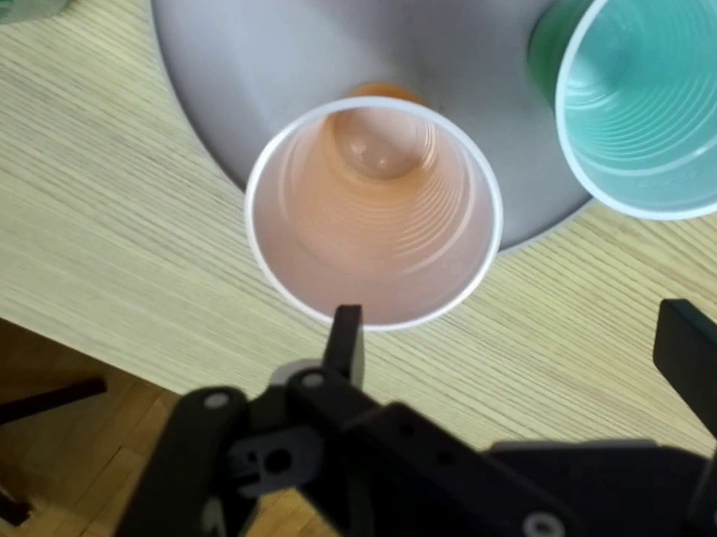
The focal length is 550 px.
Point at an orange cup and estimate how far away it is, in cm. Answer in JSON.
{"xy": [376, 224], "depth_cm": 26.8}
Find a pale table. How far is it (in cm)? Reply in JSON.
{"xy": [537, 358], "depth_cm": 38.0}
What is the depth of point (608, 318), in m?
0.365
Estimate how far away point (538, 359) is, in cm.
38.0
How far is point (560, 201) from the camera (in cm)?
31.9
